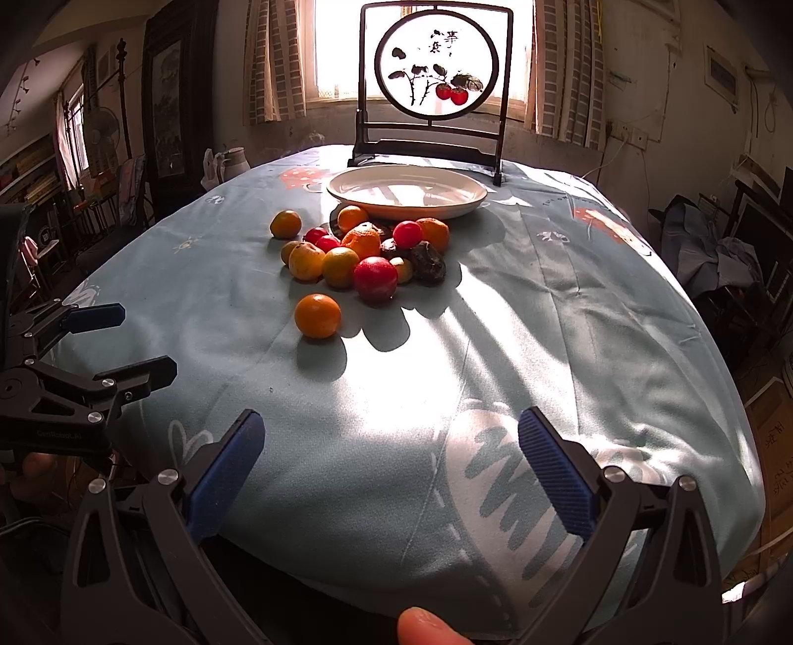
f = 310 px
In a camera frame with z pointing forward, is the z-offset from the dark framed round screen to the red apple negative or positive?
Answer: negative
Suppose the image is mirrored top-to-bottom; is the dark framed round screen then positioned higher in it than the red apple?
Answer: no
